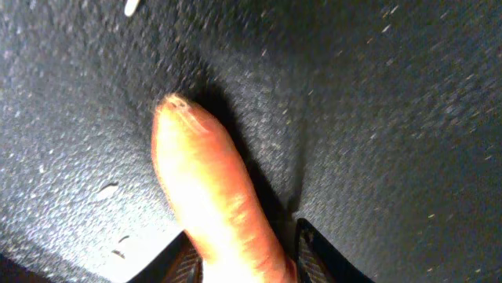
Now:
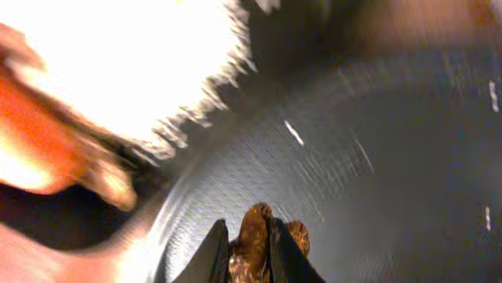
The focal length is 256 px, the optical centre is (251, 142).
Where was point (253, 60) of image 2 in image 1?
out of view
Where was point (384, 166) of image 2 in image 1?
out of view
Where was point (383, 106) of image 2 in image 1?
out of view
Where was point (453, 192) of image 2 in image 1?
out of view
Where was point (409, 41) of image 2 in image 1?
out of view
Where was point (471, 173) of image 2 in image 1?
out of view
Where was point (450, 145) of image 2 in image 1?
out of view
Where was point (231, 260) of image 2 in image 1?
moved
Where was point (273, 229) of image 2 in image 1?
on the gripper
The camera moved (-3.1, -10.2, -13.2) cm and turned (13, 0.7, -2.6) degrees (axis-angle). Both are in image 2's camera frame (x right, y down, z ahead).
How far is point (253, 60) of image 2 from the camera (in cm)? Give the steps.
Match in image 1: out of view, so can't triangulate
Depth ≈ 13.7 cm
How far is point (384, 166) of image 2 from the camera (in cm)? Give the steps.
Match in image 1: out of view, so can't triangulate
Depth ≈ 17.7 cm
